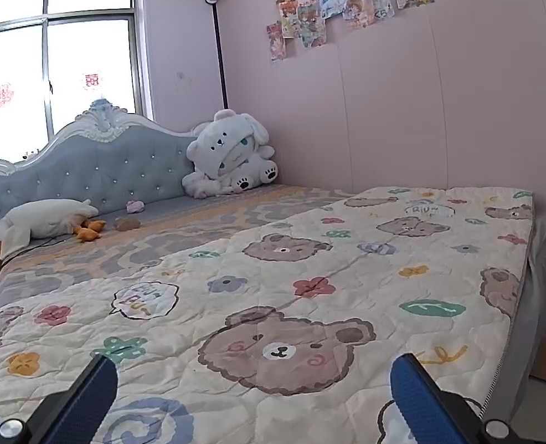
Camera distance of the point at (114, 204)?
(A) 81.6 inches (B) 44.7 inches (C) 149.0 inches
(A) 81.6 inches

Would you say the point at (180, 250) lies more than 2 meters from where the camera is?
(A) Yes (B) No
(B) No

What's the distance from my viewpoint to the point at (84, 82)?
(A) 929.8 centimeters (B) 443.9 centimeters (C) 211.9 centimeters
(C) 211.9 centimeters

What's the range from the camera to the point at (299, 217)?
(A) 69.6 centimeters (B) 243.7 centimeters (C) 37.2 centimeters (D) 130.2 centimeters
(D) 130.2 centimeters

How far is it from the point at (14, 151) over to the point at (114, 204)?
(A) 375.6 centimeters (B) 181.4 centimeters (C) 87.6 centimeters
(C) 87.6 centimeters

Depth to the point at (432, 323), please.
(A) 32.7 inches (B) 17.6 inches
(B) 17.6 inches

